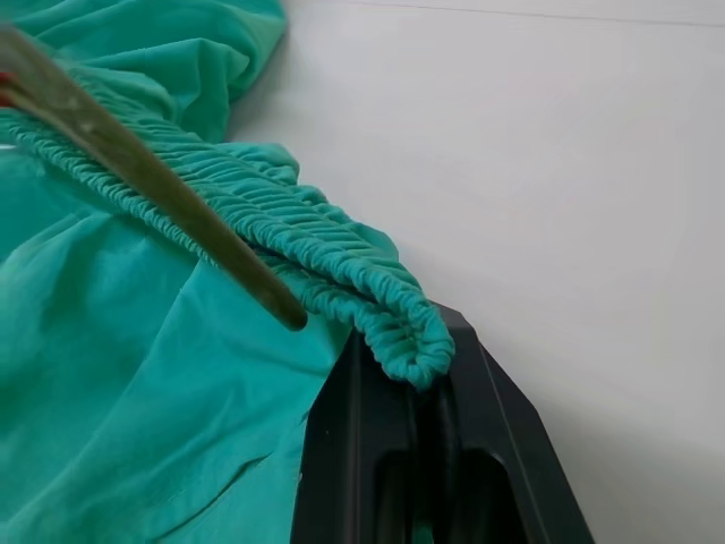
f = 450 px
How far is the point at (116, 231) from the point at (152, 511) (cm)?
My estimate is 6.8 cm.
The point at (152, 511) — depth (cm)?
The camera is 9.7 cm from the point at (152, 511).
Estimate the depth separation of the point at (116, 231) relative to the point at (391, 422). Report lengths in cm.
The point at (116, 231) is farther by 5.6 cm.
